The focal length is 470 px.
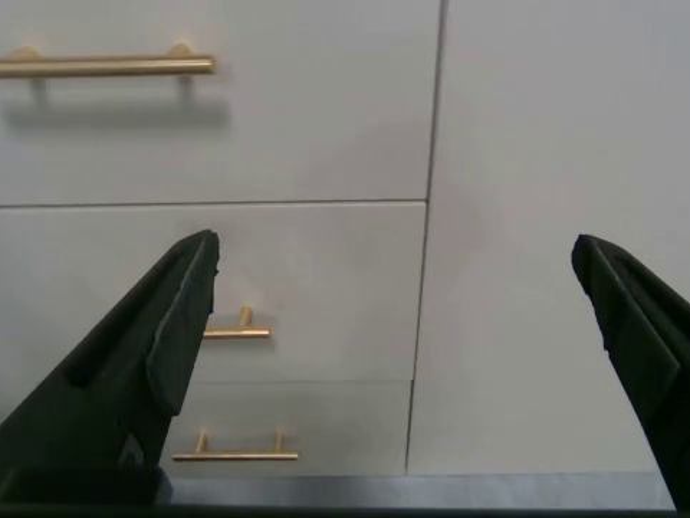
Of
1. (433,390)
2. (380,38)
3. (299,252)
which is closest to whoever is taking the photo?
(380,38)

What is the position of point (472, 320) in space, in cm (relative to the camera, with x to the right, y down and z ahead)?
(11.9, 5.7, 43.5)

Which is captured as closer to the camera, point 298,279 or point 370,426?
point 298,279

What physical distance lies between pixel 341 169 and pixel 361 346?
0.645 feet

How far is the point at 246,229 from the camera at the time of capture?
0.360 metres

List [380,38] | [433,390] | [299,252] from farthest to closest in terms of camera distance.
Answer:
1. [433,390]
2. [299,252]
3. [380,38]

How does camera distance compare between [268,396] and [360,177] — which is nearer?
[360,177]

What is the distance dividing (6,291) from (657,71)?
1.694ft

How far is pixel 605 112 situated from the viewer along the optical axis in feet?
0.976

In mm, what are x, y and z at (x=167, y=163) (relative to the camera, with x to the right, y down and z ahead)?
(-121, -65, 324)

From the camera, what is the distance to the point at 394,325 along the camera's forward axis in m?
0.436

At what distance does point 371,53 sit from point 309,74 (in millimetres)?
39

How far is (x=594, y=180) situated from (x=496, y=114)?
0.097 m

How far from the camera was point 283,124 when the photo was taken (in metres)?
0.305

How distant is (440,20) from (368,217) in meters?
0.143

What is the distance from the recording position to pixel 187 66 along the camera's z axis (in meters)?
0.256

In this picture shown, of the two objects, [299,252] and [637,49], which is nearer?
[637,49]

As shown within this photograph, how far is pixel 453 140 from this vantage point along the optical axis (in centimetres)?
31.2

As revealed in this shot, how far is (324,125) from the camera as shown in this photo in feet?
1.002

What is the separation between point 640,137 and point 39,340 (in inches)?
21.00

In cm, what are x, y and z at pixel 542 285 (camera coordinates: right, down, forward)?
(17.5, 2.4, 40.7)

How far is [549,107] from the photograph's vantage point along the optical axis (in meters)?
0.296

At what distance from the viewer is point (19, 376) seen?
0.491 metres
